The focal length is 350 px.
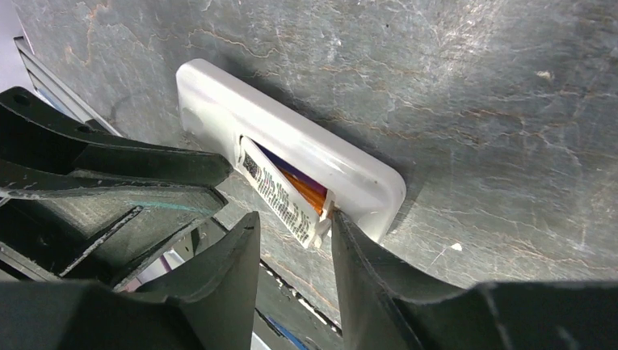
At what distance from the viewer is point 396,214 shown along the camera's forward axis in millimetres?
158

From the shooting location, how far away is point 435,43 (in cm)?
11.4

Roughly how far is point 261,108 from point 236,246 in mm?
78

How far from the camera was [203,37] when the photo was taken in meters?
0.192

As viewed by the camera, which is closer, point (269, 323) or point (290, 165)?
point (290, 165)

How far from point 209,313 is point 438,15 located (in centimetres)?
10.6

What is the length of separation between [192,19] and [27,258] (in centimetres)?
14.2

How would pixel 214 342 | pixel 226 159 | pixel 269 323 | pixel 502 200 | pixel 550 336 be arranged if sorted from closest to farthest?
1. pixel 550 336
2. pixel 214 342
3. pixel 502 200
4. pixel 226 159
5. pixel 269 323

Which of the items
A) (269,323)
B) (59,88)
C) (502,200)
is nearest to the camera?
(502,200)

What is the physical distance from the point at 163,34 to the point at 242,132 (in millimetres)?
104

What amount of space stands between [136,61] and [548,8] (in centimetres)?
25.7

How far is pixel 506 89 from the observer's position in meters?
0.107

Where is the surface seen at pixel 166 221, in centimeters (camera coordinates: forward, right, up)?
(16.1, -6.6, -2.2)

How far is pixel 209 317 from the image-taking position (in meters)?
0.066

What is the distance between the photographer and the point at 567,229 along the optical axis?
0.373 feet

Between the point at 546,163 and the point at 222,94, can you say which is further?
the point at 222,94

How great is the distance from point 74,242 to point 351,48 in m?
0.152

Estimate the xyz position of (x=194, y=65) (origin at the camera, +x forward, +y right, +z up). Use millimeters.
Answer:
(179, -60, 57)

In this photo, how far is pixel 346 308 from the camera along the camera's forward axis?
10.7 cm

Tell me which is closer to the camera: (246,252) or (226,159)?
(246,252)

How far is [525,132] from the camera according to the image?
0.357 ft

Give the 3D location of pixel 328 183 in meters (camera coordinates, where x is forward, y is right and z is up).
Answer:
(0.150, 0.008, -0.003)

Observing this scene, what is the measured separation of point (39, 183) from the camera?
0.465 ft
